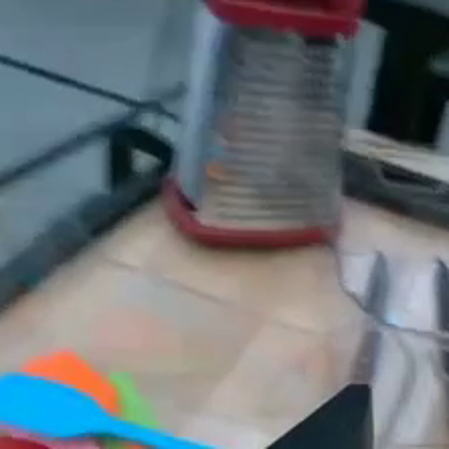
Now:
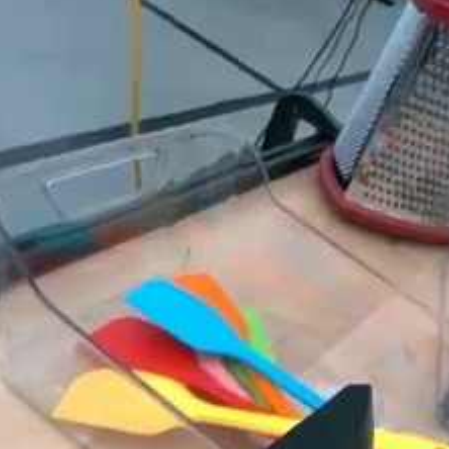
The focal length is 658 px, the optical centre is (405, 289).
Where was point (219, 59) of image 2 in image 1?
[55, 86]
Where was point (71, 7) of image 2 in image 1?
out of view
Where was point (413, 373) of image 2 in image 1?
[308, 385]
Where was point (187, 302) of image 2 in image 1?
[39, 393]
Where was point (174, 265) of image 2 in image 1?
[22, 352]
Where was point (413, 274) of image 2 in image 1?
[288, 283]
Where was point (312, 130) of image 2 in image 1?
[151, 158]
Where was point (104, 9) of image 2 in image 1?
out of view
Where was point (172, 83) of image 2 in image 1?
[20, 126]
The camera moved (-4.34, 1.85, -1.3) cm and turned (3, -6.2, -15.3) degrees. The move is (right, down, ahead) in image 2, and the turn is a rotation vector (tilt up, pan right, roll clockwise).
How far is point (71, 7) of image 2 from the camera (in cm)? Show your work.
In image 1: out of view, so can't triangulate
Depth by eye ~ 280.2 cm
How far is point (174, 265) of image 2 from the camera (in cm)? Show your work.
In image 1: (22, 352)
Lens distortion: small
Without the rotation = (22, 352) rotated by (-3, 6.2, 15.3) degrees = (103, 293)
Disparity in x = 103 - 174 = -71 px
Pixels from centre = 103 - 405 = -302 px
Depth = (focal length * move right - pixels from centre * move ahead) / disparity = (658 * (-4.34) - (-302) * (-1.3)) / (-71) = (-2855.72 - 392.6) / (-71) = -3248.32 / (-71) = 45.8 cm
